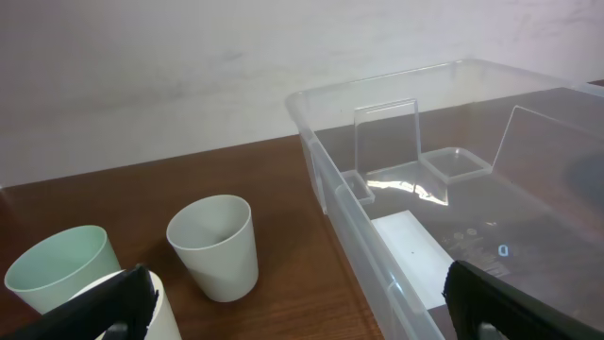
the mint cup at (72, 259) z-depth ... 0.302 meters
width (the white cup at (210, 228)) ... 0.067 meters
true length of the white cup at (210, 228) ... 0.102 meters
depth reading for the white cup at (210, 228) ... 0.321 meters
